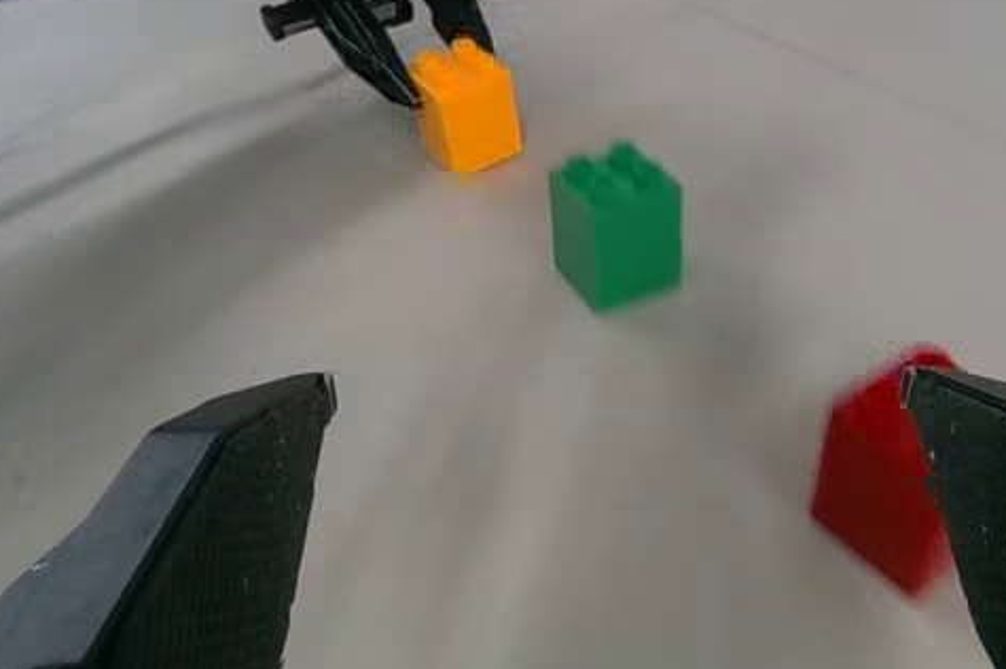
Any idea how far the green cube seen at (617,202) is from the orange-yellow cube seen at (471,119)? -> 11.2 centimeters
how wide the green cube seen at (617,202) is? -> 4.0 centimeters
